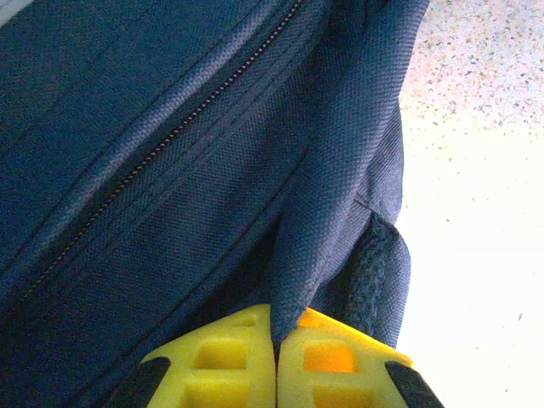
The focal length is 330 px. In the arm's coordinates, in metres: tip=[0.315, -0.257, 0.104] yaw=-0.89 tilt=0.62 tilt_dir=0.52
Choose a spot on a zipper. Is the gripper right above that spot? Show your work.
Zipper: pixel (244, 67)
Spot straight below the gripper: (258, 287)
Error right in the picture: about -0.010 m
Error up in the picture: about 0.076 m
Picture right, in the arm's axes = (cos(yaw), sin(yaw)) = (cos(-0.89), sin(-0.89)) = (0.629, -0.777)
Picture up, in the arm's axes = (-sin(yaw), cos(yaw)) = (0.777, 0.629)
Move = error right * picture right + error up * picture up = -0.010 * (0.629, -0.777) + 0.076 * (0.777, 0.629) = (0.053, 0.056) m
New position = tip + move = (0.315, -0.257) + (0.053, 0.056) = (0.368, -0.201) m
Length of the move = sqrt(0.053^2 + 0.056^2) = 0.077 m
Lined up (within 0.02 m)? 0.077 >= 0.02, so no
